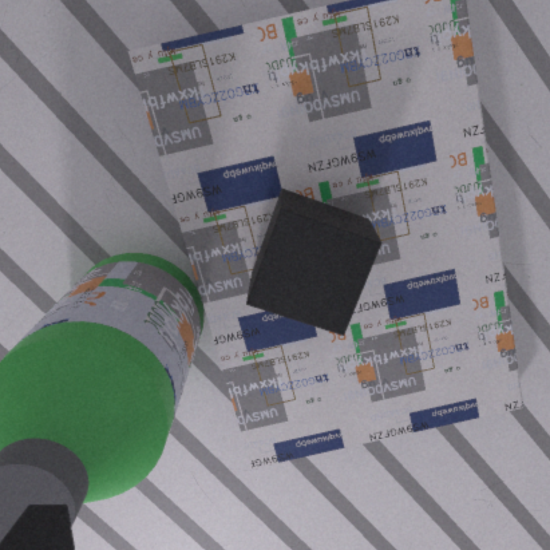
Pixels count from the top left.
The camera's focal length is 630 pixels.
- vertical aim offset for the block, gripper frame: 0.3 cm up
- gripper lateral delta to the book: 1.2 cm right
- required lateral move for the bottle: Left
